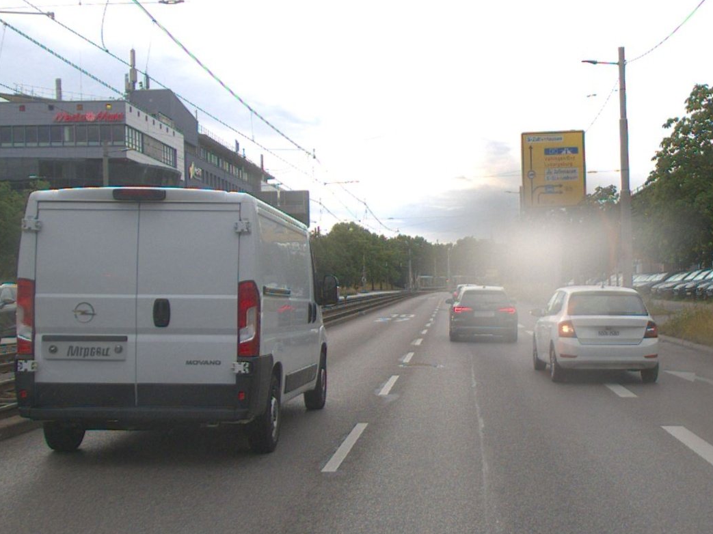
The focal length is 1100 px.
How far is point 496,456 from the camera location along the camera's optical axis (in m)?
9.70

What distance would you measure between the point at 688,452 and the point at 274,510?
4.18 m

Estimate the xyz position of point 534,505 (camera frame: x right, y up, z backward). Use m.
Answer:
(1.22, -1.57, -7.52)

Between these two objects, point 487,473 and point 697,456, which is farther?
point 697,456

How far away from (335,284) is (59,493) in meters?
4.95

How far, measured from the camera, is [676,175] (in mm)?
30240

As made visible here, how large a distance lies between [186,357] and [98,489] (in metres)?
1.11

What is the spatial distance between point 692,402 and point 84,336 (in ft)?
26.7

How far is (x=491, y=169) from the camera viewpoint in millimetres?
56496

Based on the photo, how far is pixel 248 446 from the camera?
8974 millimetres

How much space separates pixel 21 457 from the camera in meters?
9.78

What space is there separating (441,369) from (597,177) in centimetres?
3859

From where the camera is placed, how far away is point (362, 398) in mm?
14370

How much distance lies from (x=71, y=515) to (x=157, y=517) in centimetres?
82

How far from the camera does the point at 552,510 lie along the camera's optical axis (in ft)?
24.2

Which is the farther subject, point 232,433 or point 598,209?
point 598,209

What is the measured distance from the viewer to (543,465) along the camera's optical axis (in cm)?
922

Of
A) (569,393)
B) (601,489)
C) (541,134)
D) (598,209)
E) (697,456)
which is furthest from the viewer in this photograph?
(541,134)

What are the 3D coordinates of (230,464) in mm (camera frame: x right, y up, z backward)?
(-1043, -1573, -9341)

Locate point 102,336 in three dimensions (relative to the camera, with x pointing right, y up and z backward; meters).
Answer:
(-1.92, -0.51, -8.62)

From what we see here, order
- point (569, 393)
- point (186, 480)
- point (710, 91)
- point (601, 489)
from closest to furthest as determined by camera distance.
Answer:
point (601, 489)
point (186, 480)
point (569, 393)
point (710, 91)

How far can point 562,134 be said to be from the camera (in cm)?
5598

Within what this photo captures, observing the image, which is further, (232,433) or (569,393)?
(569,393)
